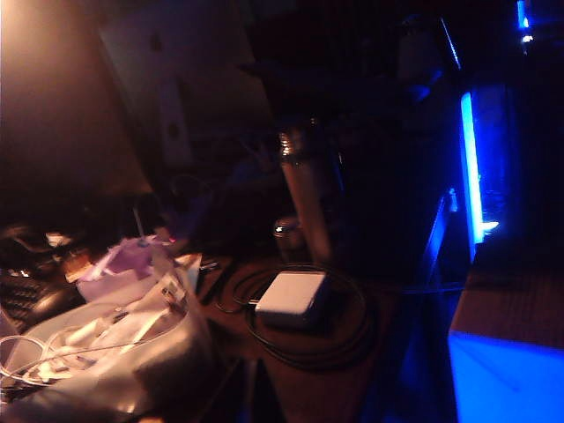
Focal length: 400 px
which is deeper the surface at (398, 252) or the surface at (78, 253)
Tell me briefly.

The surface at (78, 253), by depth.

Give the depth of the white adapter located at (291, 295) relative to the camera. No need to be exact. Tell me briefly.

It's roughly 53cm from the lens.

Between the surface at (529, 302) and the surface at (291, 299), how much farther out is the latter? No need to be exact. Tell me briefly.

It's 12cm farther away.

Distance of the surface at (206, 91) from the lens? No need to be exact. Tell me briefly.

Looks like 114cm.

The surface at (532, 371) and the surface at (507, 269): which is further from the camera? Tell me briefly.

It would be the surface at (507, 269).

